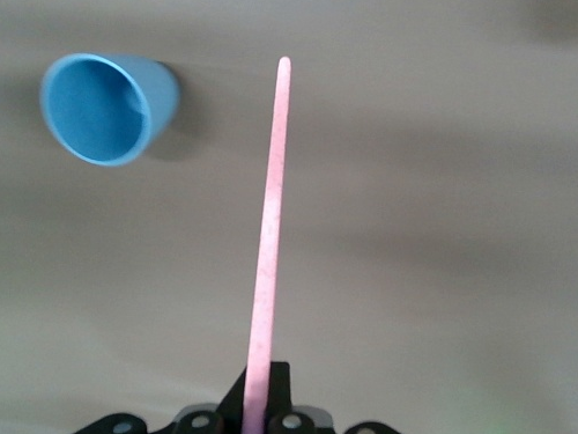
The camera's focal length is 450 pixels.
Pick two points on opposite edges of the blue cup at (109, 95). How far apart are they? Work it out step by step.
Real size ~ 7.9 cm
Opposite edges: (107, 164), (111, 54)
Size in pixels = sqrt((111 - 107)**2 + (164 - 54)**2) = 110 px
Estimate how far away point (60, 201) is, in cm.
47.5
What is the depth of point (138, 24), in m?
0.391
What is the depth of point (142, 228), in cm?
48.0
